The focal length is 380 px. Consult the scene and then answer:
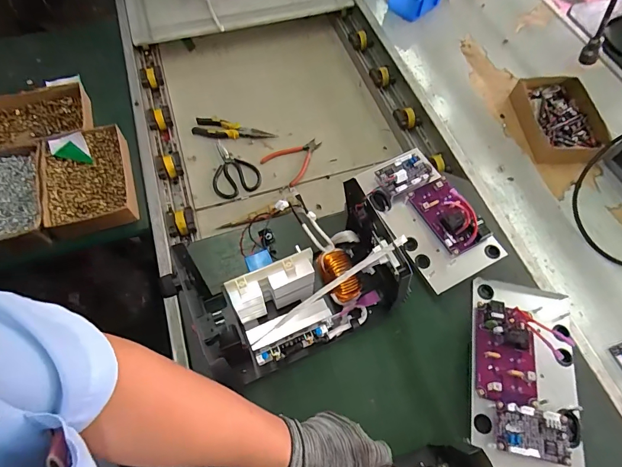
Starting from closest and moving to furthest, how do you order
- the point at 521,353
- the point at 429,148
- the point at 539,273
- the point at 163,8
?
the point at 521,353 → the point at 539,273 → the point at 429,148 → the point at 163,8

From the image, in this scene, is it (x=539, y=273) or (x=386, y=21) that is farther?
(x=386, y=21)

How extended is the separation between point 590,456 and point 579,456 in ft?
0.250

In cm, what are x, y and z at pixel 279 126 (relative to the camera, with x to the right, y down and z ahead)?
(-9.0, -30.1, 108.0)

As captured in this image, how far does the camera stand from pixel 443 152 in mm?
850

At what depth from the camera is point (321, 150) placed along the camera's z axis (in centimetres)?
91.9

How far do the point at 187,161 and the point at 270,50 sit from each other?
43.9cm

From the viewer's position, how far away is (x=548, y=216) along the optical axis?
759mm

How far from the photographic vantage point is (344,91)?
1.037 m

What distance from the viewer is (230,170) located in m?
0.880

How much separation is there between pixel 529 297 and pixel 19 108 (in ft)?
3.495

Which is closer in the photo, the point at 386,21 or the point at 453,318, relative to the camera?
the point at 453,318

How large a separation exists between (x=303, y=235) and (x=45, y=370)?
1.561 ft

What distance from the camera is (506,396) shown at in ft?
1.747

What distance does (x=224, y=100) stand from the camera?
1.058 meters

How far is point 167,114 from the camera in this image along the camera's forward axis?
887 millimetres

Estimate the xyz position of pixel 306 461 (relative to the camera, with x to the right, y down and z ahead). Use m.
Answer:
(-0.004, 0.233, 0.393)

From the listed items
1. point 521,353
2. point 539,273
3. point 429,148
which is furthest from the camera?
point 429,148

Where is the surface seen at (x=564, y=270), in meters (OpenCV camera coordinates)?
(0.465, 0.067, 0.707)

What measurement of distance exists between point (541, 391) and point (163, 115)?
35.09 inches

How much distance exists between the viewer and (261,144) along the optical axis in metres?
0.919

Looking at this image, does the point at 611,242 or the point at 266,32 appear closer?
the point at 611,242

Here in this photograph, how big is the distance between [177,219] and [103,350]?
46.1cm
